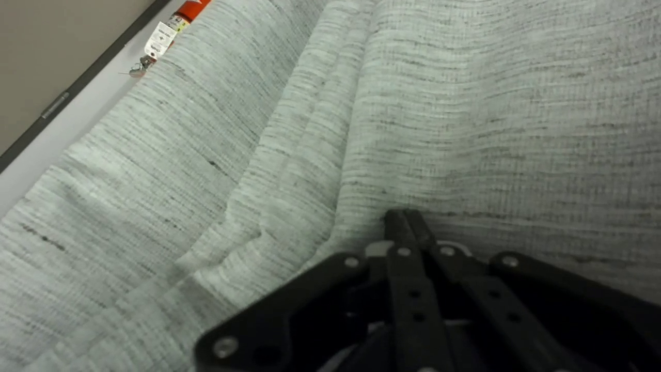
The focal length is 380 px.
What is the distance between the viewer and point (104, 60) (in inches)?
62.58

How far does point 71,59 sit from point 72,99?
0.154 m

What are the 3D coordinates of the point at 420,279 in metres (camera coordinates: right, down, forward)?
(0.024, 0.025, 0.104)

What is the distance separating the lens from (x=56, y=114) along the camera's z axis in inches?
58.31

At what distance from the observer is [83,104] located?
1.522 m

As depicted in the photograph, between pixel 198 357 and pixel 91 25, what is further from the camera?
pixel 91 25

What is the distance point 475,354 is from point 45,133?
1.792 m

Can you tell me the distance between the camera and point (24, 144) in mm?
1414

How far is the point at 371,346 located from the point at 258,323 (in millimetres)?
28

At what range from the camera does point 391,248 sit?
0.132 m

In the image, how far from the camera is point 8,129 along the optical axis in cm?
136.1

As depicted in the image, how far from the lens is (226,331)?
0.091 m

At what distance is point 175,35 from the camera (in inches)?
58.74

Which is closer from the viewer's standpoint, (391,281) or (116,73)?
(391,281)

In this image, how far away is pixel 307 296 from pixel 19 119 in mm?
1732

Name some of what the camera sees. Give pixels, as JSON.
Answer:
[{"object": "curtain", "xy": [439, 104]}]

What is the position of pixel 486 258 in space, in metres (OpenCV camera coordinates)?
(0.064, 0.030, 0.159)

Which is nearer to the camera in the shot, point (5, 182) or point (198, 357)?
point (198, 357)
